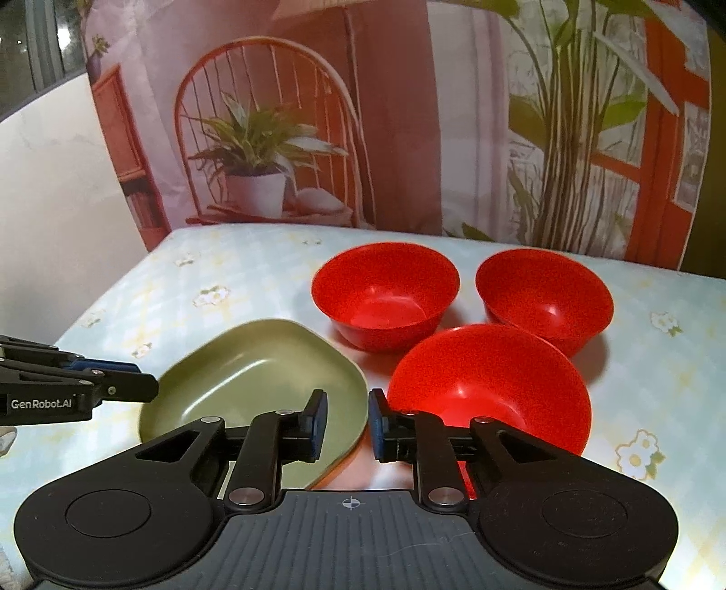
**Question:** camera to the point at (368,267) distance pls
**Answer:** Approximately 315mm.

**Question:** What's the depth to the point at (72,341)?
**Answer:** About 362mm.

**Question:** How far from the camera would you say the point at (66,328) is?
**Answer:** 877mm from the camera.

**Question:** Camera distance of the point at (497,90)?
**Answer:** Approximately 326mm.

